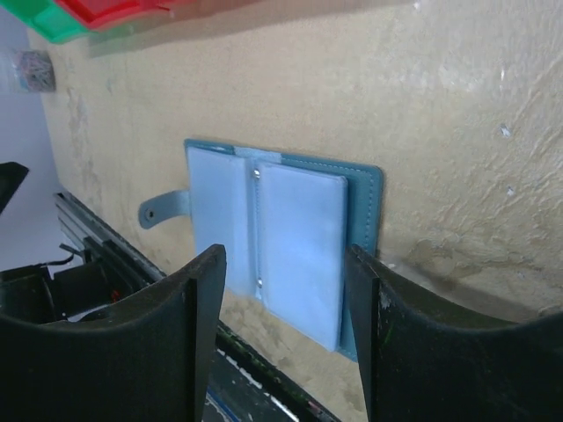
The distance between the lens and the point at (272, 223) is 19.2 cm.
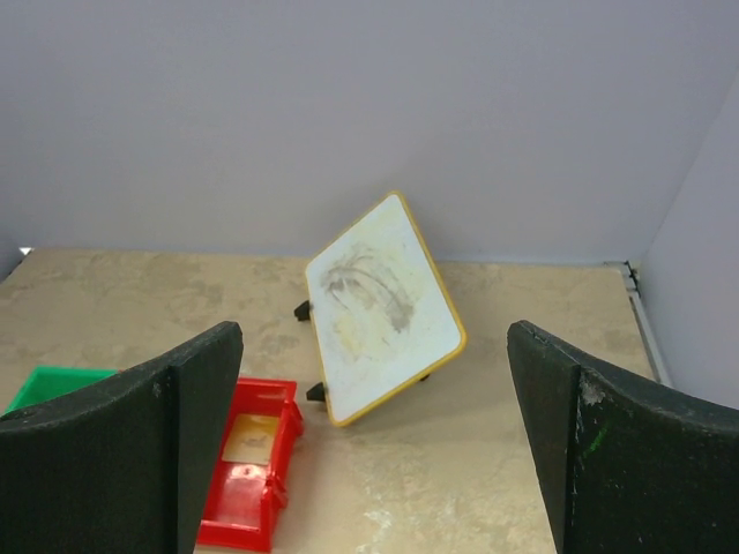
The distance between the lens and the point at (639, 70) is 53.1 cm.
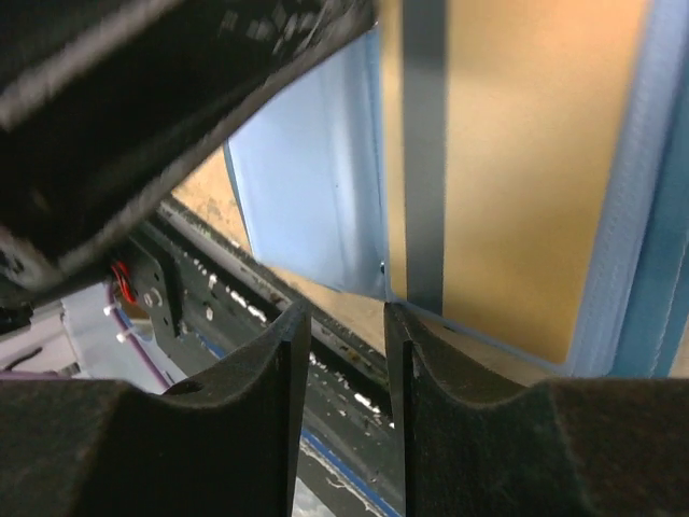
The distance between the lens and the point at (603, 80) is 7.6 cm.
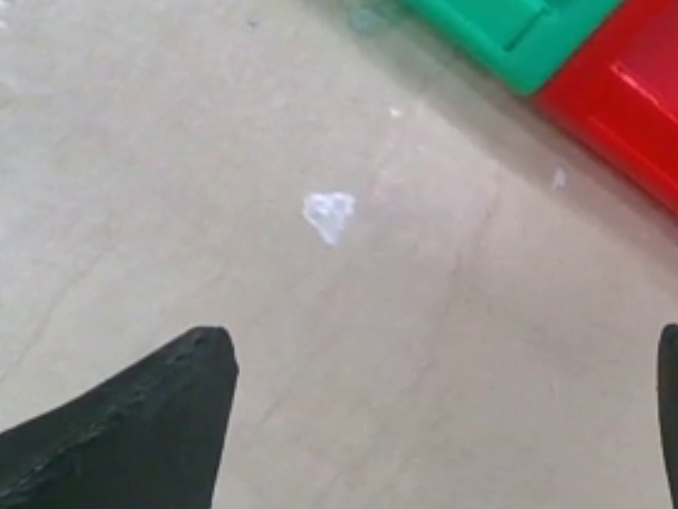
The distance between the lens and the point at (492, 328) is 32.7 cm.
